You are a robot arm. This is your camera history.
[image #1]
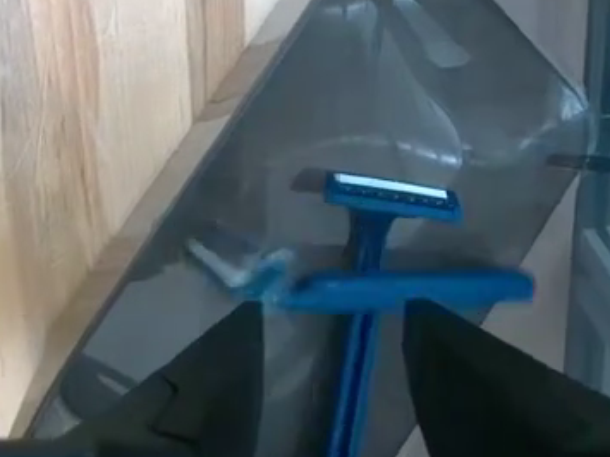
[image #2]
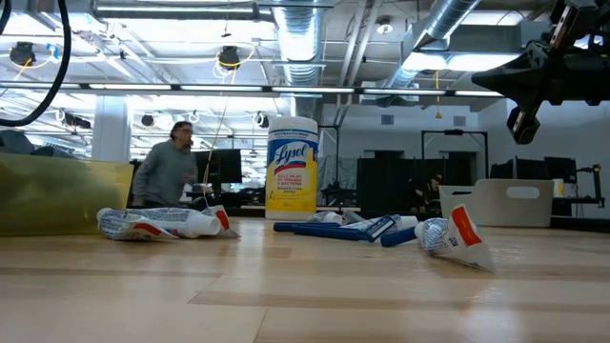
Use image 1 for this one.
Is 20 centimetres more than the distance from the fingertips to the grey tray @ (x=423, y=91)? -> Yes.
